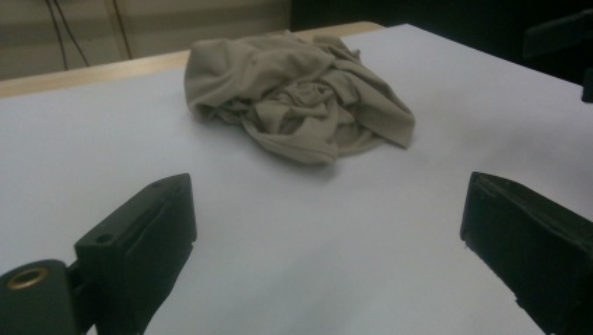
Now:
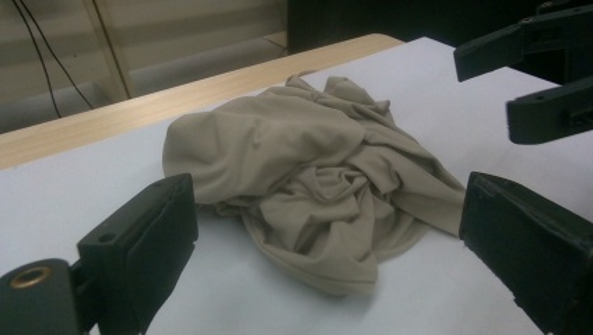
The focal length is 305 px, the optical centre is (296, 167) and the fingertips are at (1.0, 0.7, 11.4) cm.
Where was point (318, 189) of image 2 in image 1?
[297, 95]
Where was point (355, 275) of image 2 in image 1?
[320, 148]
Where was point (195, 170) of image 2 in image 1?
[208, 80]
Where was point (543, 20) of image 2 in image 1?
out of view
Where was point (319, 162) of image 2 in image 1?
[300, 80]
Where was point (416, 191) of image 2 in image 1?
[370, 104]
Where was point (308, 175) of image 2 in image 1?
[291, 87]
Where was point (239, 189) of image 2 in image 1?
[241, 89]
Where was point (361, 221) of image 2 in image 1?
[328, 121]
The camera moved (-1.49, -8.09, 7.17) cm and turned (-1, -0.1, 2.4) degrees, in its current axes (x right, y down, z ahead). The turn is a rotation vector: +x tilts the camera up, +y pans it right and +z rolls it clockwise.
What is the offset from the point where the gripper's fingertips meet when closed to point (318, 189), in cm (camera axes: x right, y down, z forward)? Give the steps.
Match in image 1: (297, 95)
Lens distortion: small
Corrected for the turn = (297, 95) rotated by (1, 0.1, -2.4) degrees = (294, 89)
Shift in y = 89 − 189 = -100 px
Pixels from centre = 89 − 167 = -78 px
Depth = (focal length × move down − pixels from centre × move ahead) / shift = (305 × (-8.09) − (-78) × 7.17) / (-100) = (-2467.45 − (-559.26)) / (-100) = -1908.19 / (-100) = 19.1 cm
Right of the camera = (x − centre x) × depth / focal length = (318 − 296) × 19.1 / 305 = 1.4 cm
Down from the camera = (y − centre y) × depth / focal length = (189 − 167) × 19.1 / 305 = 1.4 cm
From the fingertips = (right, down, depth) − fingertips = (1.4, 1.4, 19.1) − (1.0, 0.7, 11.4) = (0.4, 0.7, 7.7) cm
If I closed now, would that point be between the fingertips? no
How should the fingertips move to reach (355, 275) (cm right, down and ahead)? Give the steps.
Match in image 1: (320, 148)
Lens distortion: small
Corrected for the turn = (320, 148) rotated by (1, 0.1, -2.4) degrees = (320, 142)
Shift in y = 142 − 275 = -133 px
Pixels from centre = 142 − 167 = -25 px
Depth = (focal length × move down − pixels from centre × move ahead) / shift = (305 × (-8.09) − (-25) × 7.17) / (-133) = (-2467.45 − (-179.25)) / (-133) = -2288.2 / (-133) = 17.2 cm
Right of the camera = (x − centre x) × depth / focal length = (355 − 296) × 17.2 / 305 = 3.3 cm
Down from the camera = (y − centre y) × depth / focal length = (275 − 167) × 17.2 / 305 = 6.1 cm
From the fingertips = (right, down, depth) − fingertips = (3.3, 6.1, 17.2) − (1.0, 0.7, 11.4) = (2.3, 5.4, 5.8) cm
If I closed now, would that point be between the fingertips? no
